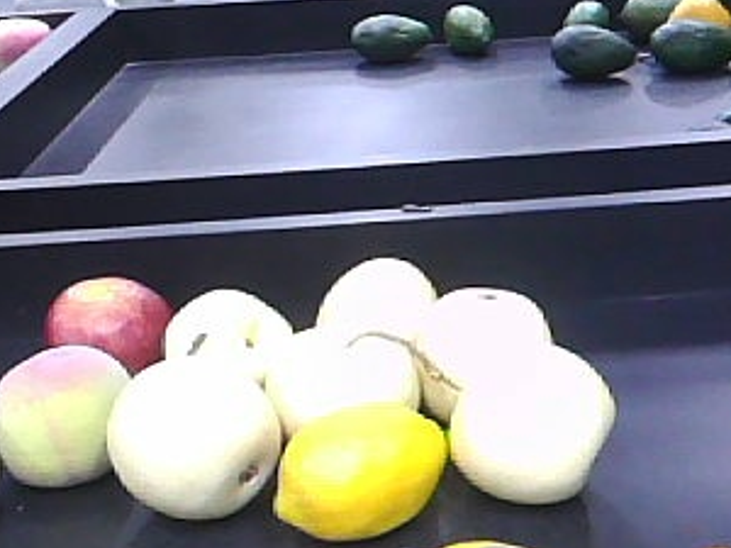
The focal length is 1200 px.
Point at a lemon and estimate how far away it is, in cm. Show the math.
Pixel: (364, 463)
Edge pixels: (278, 471), (442, 471)
Size in pixels = 442 - 278 = 164 px
Real size ≈ 8.2 cm
Distance = focal length * real size / size in pixels = 1200 * 8.2 / 164 = 60.0 cm
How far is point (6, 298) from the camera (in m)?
0.84
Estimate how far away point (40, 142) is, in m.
1.24
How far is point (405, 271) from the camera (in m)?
0.74
